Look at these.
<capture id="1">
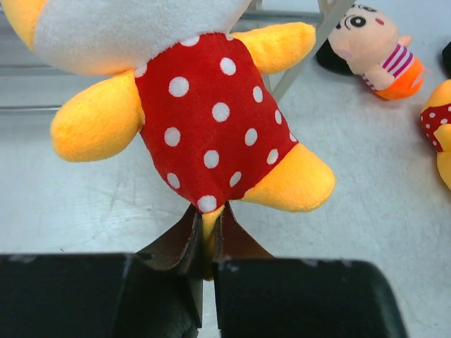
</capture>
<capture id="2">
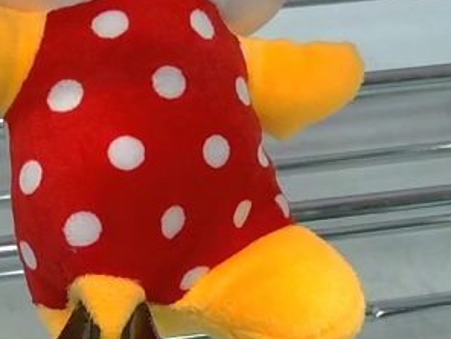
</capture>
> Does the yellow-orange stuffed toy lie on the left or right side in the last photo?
left
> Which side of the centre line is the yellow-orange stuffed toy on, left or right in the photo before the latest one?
right
